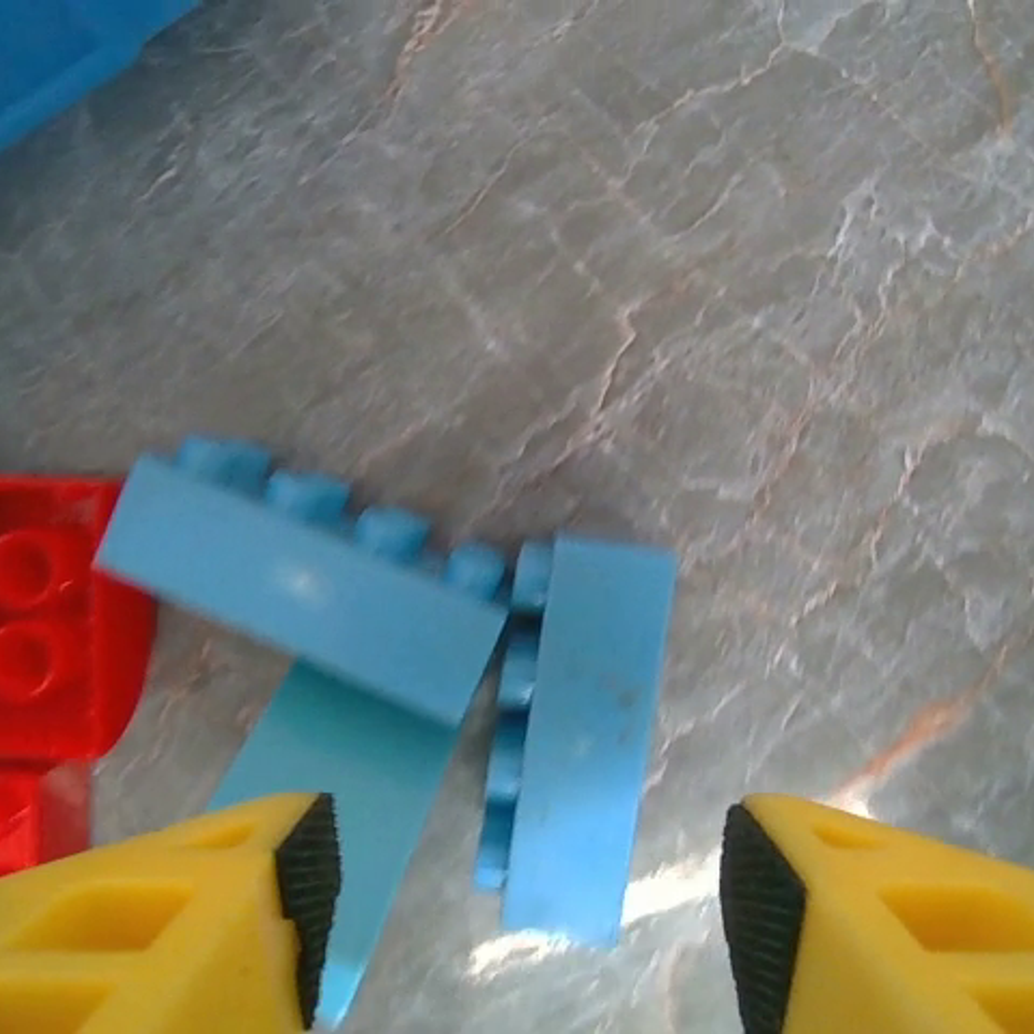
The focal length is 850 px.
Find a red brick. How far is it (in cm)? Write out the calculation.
Location: (24, 615)
Edge pixels: (36, 477), (36, 759)
Span in pixels = 759 − 477 = 282 px
Physical span ≈ 4.9 cm
Depth = focal length × physical span / span in pixels = 850 × 4.9 / 282 = 14.8 cm
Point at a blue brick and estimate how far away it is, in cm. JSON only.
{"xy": [578, 735], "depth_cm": 13.1}
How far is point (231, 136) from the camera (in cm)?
16.0
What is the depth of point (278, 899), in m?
0.07
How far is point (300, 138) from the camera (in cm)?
15.9
